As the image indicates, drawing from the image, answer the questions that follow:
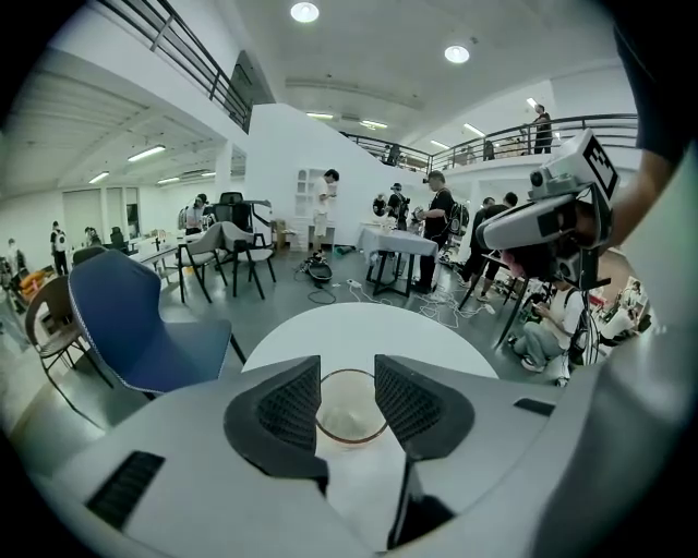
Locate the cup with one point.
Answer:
(351, 409)

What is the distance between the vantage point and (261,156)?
383.9cm

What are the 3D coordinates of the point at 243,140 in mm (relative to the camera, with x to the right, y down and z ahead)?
(-3017, -3854, 3346)

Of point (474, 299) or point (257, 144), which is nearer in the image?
point (474, 299)

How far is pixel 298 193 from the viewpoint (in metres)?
4.248

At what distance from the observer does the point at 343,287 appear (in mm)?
2691

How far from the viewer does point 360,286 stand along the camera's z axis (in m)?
2.810

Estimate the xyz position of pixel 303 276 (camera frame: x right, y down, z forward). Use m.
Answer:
(-0.845, -0.004, 2.880)

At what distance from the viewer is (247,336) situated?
139.3 cm

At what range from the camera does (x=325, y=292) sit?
2.432 metres

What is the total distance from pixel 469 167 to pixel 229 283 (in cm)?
725.3

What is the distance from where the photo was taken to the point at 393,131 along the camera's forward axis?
24.931 ft

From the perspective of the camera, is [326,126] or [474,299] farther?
[326,126]

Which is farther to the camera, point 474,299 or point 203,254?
point 474,299

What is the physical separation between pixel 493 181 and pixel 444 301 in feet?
14.737

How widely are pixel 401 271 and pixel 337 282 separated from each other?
4.665ft

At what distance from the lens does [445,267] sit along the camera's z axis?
431.1 centimetres

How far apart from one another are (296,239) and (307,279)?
208.4cm
